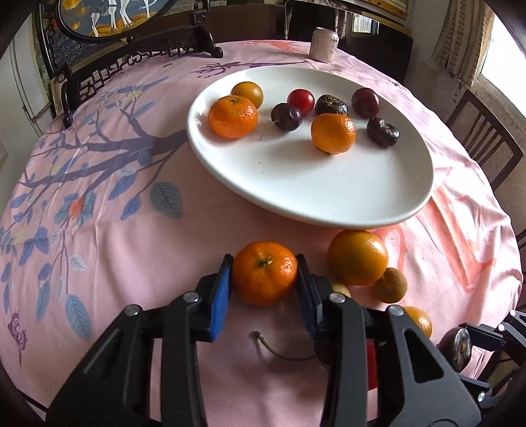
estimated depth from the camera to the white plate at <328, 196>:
15.0cm
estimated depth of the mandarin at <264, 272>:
9.9cm
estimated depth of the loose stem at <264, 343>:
9.9cm
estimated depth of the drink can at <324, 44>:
33.8cm
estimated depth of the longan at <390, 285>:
10.2cm
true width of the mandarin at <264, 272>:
3.4cm
